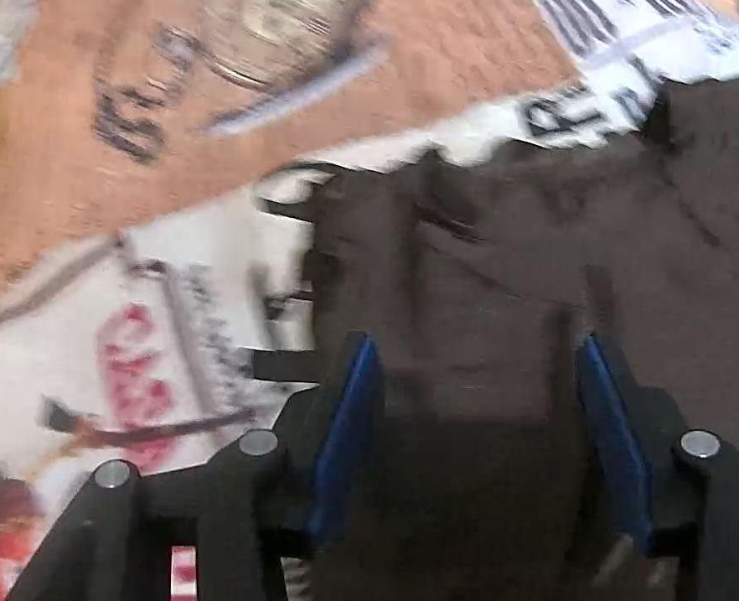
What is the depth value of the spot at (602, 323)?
Roughly 157mm
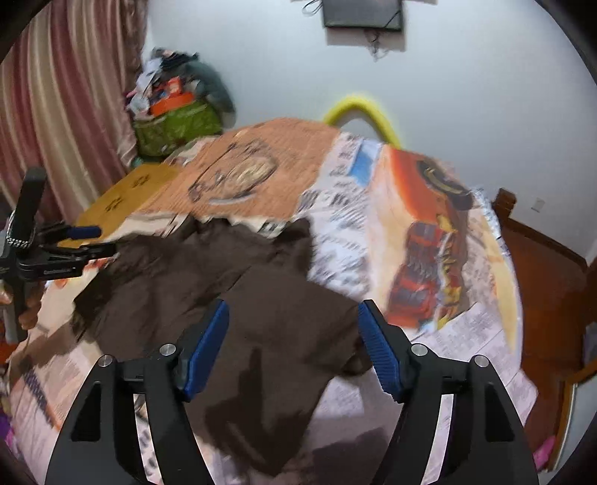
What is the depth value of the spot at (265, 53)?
Roughly 1019mm
